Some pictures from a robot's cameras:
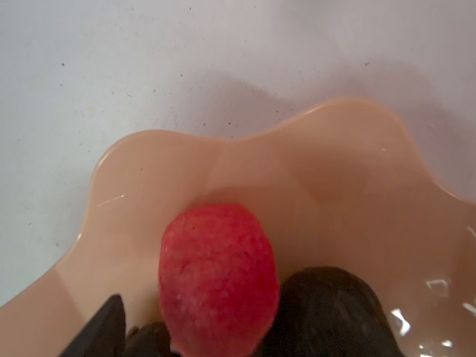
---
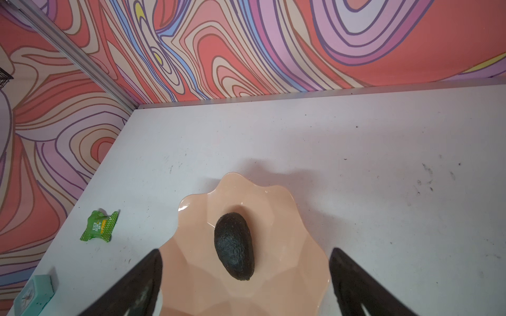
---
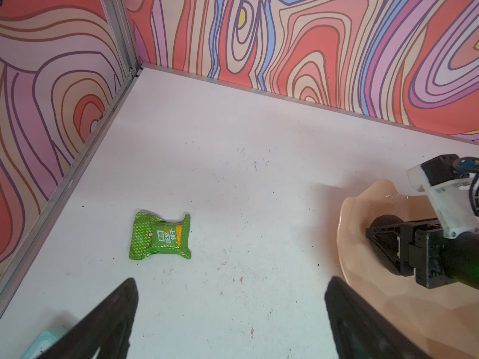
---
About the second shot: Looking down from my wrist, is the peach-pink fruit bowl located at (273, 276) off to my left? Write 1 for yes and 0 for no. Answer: 0
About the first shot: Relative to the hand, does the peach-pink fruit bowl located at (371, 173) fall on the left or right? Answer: right
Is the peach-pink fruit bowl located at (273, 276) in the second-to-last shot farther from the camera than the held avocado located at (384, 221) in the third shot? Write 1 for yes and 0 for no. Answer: 0
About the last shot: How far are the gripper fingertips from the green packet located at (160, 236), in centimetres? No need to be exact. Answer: approx. 24cm
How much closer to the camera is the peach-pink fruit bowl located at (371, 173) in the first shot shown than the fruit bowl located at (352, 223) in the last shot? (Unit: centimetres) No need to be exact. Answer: 22cm
